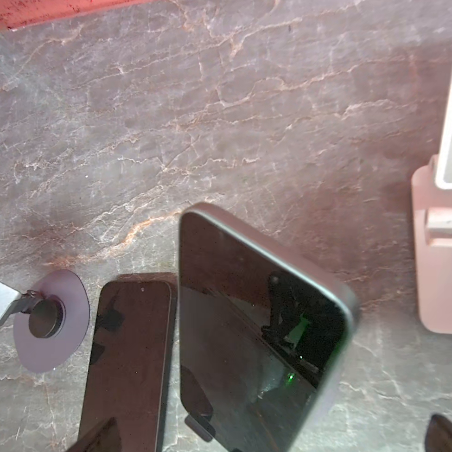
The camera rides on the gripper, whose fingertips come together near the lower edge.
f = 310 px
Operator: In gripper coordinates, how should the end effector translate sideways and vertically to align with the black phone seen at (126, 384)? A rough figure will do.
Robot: To line the gripper up with the black phone seen at (126, 384) in its own frame, it should move 4 inches left and 4 inches down.
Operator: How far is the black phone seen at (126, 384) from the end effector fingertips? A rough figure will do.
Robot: The black phone seen at (126, 384) is located 7 inches from the end effector's fingertips.
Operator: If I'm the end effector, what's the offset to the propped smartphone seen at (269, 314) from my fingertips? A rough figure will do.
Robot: In the tool frame, the propped smartphone seen at (269, 314) is offset from the fingertips by 0 inches right, 1 inch up and 1 inch forward.
